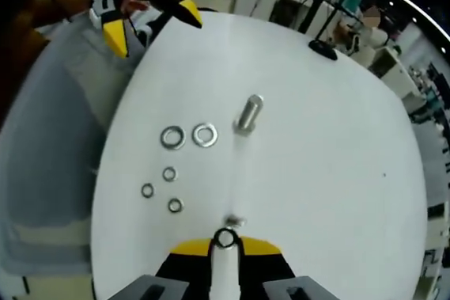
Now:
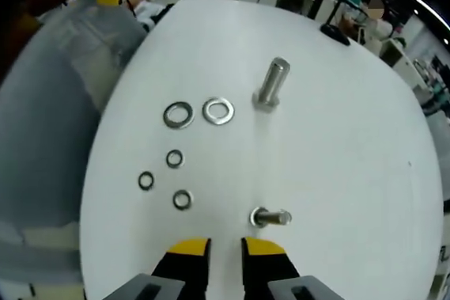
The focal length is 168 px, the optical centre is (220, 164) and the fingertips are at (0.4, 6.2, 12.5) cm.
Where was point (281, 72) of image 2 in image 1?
[256, 109]
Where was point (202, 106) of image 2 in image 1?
[192, 130]
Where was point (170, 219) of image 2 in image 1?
[166, 220]
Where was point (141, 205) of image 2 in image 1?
[144, 210]
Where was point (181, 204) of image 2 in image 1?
[174, 209]
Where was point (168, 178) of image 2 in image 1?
[164, 189]
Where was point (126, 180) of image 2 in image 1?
[130, 190]
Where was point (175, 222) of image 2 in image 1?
[170, 223]
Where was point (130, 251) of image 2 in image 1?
[135, 246]
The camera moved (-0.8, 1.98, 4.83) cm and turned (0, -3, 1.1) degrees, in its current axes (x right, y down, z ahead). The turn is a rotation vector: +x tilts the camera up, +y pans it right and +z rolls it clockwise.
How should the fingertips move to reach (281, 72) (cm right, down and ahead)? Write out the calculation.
Match in image 1: (256, 109)
Lens distortion: too large to triangulate
Estimated depth ~ 13.1 cm
Right of the camera ~ 5.7 cm
Down from the camera ~ -8.5 cm
From the fingertips = (right, down, depth) - fingertips = (5.7, -8.5, 13.1) - (0.4, 6.2, 12.5) = (5.3, -14.7, 0.6) cm
Is that point where the fingertips would close? no
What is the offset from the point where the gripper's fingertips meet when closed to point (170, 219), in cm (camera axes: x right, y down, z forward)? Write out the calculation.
Match in image 1: (166, 220)
Lens distortion: small
Without the rotation = (166, 220) rotated by (0, 3, -1.1) degrees = (177, 220)
Disparity in x = 177 - 170 = 7 px, too small to triangulate
Estimated depth ~ 14.6 cm
Right of the camera ~ -4.6 cm
Down from the camera ~ 5.1 cm
From the fingertips = (right, down, depth) - fingertips = (-4.6, 5.1, 14.6) - (0.4, 6.2, 12.5) = (-5.0, -1.1, 2.1) cm
Is that point where the fingertips would close? no
